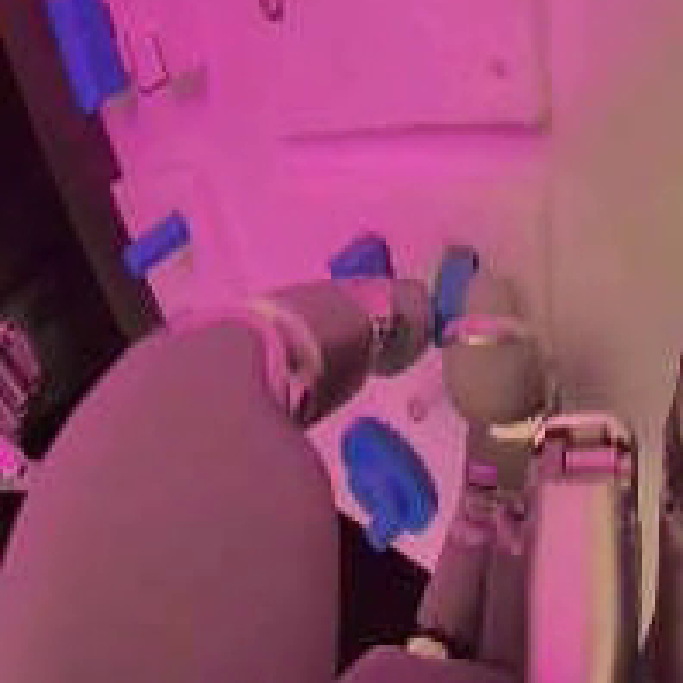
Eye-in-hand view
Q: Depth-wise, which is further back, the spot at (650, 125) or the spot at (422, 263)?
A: Of the spot at (650, 125) and the spot at (422, 263), the more distant from the viewpoint is the spot at (422, 263).
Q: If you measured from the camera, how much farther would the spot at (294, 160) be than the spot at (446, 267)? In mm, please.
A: With the spot at (446, 267) set to zero depth, the spot at (294, 160) sits at 43 mm.
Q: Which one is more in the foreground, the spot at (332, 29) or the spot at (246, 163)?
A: Between the spot at (332, 29) and the spot at (246, 163), the one more in the foreground is the spot at (332, 29).
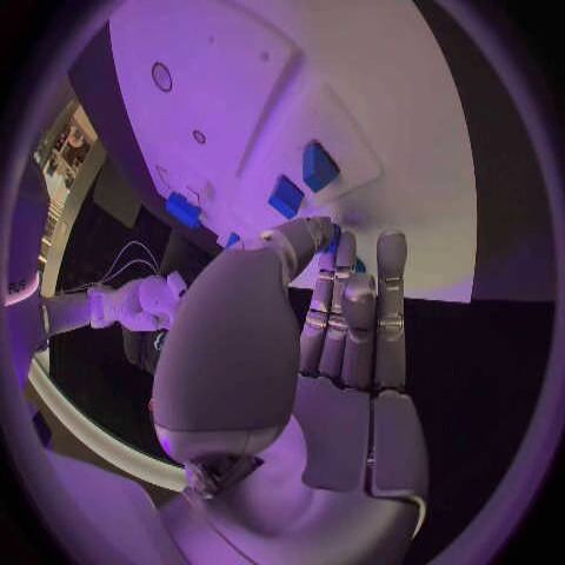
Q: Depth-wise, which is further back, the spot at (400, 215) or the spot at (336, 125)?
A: Of the spot at (400, 215) and the spot at (336, 125), the more distant from the viewpoint is the spot at (400, 215).
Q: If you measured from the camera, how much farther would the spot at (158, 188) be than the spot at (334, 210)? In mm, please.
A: With the spot at (334, 210) set to zero depth, the spot at (158, 188) sits at 116 mm.
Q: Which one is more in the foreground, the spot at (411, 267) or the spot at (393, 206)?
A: Between the spot at (411, 267) and the spot at (393, 206), the one more in the foreground is the spot at (393, 206).
